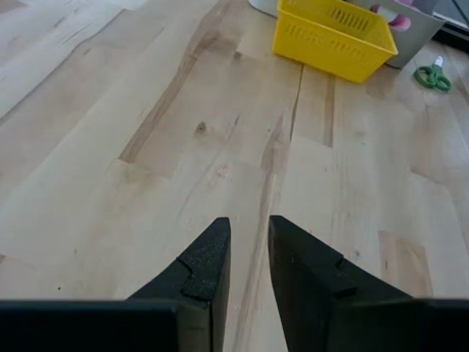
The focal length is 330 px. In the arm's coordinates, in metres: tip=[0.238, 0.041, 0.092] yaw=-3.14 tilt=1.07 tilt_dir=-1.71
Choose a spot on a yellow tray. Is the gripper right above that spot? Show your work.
Yellow tray: at (333, 36)
Spot straight below the gripper: (191, 323)
Error right in the image ~ 0.139 m
Error up in the image ~ 0.313 m
Image right, in the arm's axes = (cos(yaw), sin(yaw)) = (cos(-3.14), sin(-3.14)) = (-1.000, -0.002)
Image up, in the arm's axes = (-sin(yaw), cos(yaw)) = (0.002, -1.000)
Move = error right * image right + error up * image up = 0.139 * (-1.000, -0.002) + 0.313 * (0.002, -1.000) = (-0.138, -0.313) m
Goal = tip + move = (0.238, 0.041) + (-0.138, -0.313) = (0.100, -0.272) m
Length of the move = sqrt((-0.138)**2 + (-0.313)**2) = 0.342 m
Lined up (within 0.02 m)? 0.342 >= 0.02, so no
